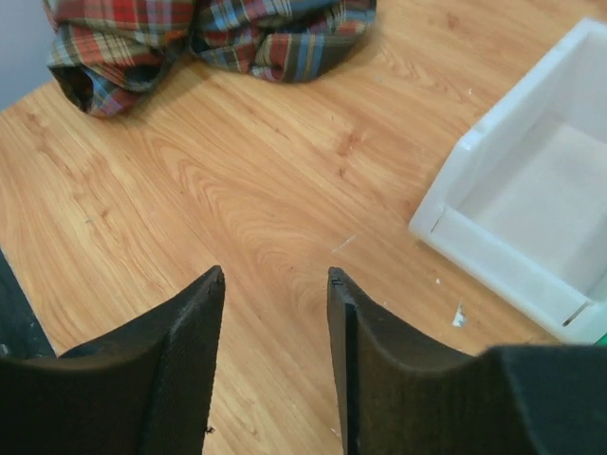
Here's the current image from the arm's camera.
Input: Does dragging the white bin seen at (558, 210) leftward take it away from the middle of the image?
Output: no
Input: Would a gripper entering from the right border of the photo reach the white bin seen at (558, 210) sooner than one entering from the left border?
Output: yes
